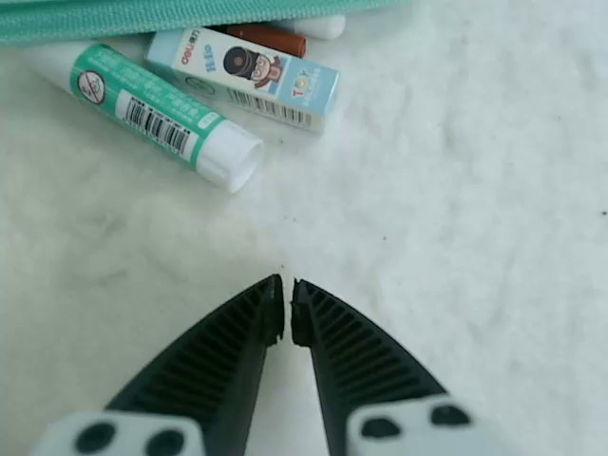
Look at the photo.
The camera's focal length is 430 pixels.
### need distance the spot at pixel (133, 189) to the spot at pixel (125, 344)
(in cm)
5.9 cm

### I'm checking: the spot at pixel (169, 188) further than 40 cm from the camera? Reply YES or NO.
NO

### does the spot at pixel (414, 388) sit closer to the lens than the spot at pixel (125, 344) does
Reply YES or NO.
YES

